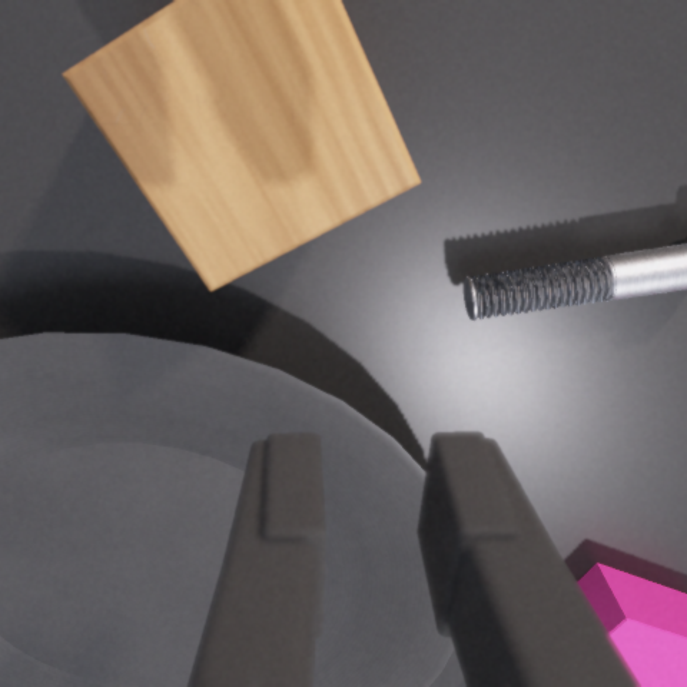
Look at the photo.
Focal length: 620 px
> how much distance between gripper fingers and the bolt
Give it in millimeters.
Around 107 mm to the bolt.
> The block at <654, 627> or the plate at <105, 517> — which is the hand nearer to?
The plate is the nearer one.
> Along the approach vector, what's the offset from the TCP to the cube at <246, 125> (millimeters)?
The cube at <246, 125> is 50 mm ahead.
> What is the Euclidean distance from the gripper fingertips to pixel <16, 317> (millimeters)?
My estimate: 128 mm.
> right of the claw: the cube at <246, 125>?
Nope
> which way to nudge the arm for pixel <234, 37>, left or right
Left, that's it.
